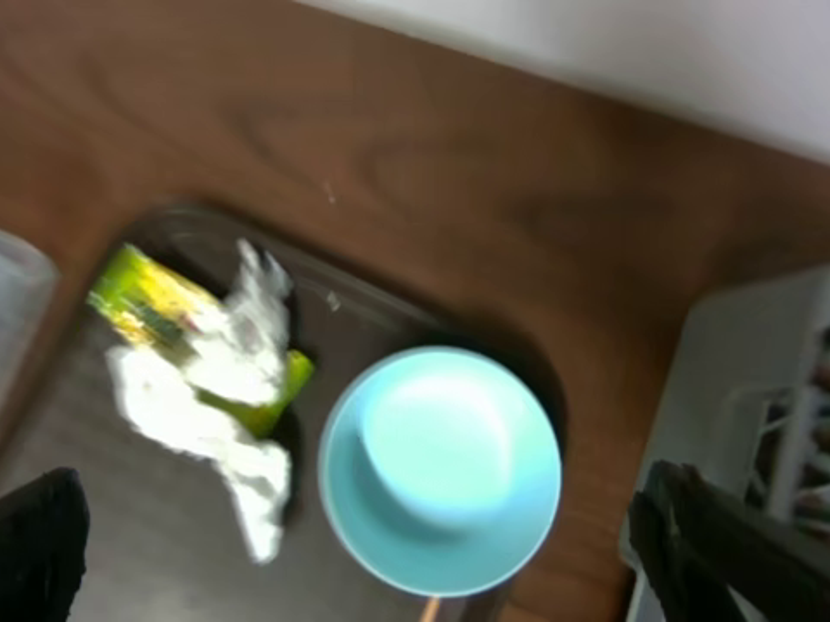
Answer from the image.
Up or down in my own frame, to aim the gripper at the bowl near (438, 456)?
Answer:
down
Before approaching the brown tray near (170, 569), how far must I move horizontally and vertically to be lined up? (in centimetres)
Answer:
left: 10.3 and down: 19.5
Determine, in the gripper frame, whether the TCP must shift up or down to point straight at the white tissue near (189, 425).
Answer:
down
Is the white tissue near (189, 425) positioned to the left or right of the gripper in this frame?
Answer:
left
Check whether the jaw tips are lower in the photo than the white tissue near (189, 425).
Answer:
yes
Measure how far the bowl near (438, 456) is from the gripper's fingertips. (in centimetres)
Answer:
23.8
